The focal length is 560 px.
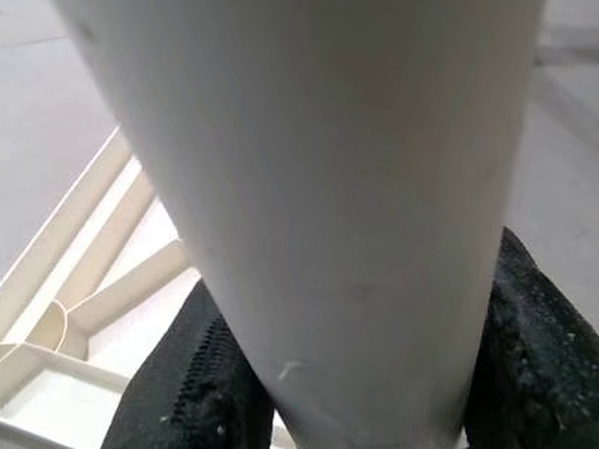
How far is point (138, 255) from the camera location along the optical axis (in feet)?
1.389

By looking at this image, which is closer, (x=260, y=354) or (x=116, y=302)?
(x=260, y=354)

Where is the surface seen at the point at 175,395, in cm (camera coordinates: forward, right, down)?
(6.2, -1.4, 1.9)

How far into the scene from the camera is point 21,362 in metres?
0.381

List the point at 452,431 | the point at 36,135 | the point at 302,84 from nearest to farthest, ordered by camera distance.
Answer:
the point at 302,84
the point at 452,431
the point at 36,135

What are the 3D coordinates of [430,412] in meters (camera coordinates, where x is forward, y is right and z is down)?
(0.067, 0.016, 0.022)

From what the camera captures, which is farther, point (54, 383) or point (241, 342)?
point (54, 383)

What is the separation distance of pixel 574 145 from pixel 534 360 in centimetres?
43.2

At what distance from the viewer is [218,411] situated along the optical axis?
61 mm

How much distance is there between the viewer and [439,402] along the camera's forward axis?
0.067 meters

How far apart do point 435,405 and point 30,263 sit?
1.364 feet

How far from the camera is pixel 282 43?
45 millimetres

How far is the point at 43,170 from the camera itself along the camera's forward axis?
524 millimetres

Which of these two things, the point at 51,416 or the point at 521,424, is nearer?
the point at 521,424

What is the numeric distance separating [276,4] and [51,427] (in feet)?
1.264

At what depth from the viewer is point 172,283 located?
16.06 inches

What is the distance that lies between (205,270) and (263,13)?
0.027 m

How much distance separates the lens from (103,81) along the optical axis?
0.056 meters

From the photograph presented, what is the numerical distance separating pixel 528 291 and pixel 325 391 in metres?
0.028

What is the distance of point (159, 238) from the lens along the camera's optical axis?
1.409 feet

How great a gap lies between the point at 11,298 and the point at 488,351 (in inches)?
16.23

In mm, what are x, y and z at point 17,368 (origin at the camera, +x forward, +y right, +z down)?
(381, -188, 96)

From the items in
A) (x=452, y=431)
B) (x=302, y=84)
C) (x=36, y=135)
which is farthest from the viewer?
(x=36, y=135)
